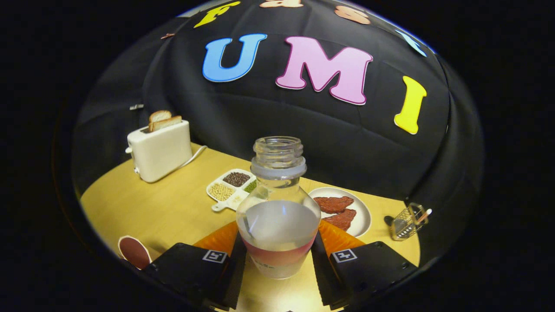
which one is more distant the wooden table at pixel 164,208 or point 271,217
The wooden table at pixel 164,208, I'd say.
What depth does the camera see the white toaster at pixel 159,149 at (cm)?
Close to 29.3 centimetres.
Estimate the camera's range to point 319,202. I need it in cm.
Around 35.3 centimetres.
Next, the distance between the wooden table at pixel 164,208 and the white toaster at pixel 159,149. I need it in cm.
Straight line: 18.7 centimetres.
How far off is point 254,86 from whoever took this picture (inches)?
Somewhere near 18.1 inches.
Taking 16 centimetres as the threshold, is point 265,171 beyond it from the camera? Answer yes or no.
No.
